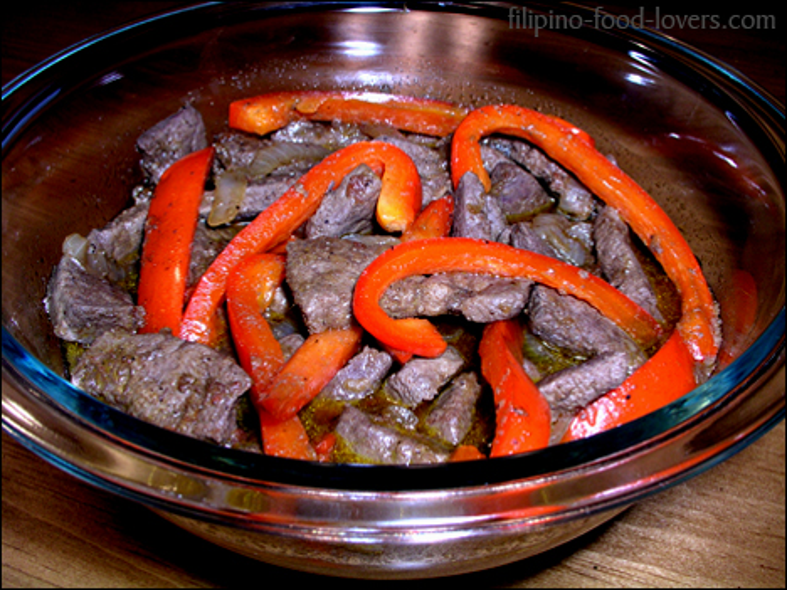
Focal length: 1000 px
- what's the real distance the curved red pepper strip at (x=485, y=264) to the cooked beef liver piece at (x=165, y=382)
Round it. Spell it out.
- nine centimetres
- Length of the food inside bowl at (x=359, y=279)? Round it. Spell it out.
- seventeen centimetres
